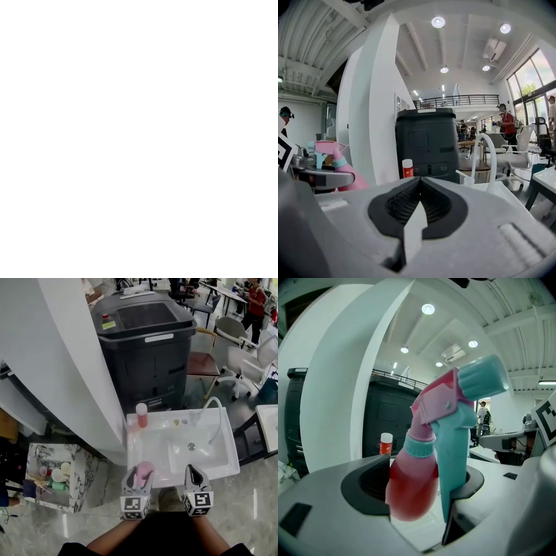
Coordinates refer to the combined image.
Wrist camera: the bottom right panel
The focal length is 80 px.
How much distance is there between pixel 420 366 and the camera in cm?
553.1

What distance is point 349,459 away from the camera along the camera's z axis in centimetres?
21.2

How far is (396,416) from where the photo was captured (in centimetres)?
60.1

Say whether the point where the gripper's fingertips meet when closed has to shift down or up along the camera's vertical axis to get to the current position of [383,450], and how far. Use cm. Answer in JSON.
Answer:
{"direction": "down", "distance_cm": 11.2}

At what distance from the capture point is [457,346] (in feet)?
11.98

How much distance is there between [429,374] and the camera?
6043 millimetres

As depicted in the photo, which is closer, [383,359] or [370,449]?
[370,449]

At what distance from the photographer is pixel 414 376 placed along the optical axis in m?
5.68

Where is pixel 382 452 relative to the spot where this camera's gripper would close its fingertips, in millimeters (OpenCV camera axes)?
(-172, 125, 257)

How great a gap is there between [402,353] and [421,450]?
20.693ft

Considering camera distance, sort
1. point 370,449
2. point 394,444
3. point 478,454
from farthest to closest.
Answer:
point 478,454 > point 394,444 > point 370,449

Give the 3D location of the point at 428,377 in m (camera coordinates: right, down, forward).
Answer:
(0.898, -3.076, 6.118)

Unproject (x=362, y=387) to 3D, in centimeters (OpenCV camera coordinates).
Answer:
(-22.9, -12.7, 29.8)

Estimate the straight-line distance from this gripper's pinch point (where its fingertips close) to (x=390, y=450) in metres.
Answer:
0.33

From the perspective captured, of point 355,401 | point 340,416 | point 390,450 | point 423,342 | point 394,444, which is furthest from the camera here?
point 423,342

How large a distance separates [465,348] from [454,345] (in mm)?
729

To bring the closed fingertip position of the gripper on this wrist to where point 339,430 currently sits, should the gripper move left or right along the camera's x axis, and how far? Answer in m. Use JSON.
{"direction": "left", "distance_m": 0.240}

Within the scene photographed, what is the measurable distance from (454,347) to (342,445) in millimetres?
6016

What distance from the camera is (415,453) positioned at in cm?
8.6

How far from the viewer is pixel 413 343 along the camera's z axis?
412.1 centimetres

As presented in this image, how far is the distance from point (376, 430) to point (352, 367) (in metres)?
0.42

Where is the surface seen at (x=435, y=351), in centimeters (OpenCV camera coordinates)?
(126.1, -441.3, 456.9)

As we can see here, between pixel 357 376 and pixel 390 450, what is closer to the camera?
pixel 357 376

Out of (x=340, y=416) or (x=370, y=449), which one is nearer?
(x=340, y=416)

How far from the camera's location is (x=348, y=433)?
0.21m

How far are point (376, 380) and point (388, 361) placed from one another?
590.0cm

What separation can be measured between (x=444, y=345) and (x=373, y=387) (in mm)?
5852
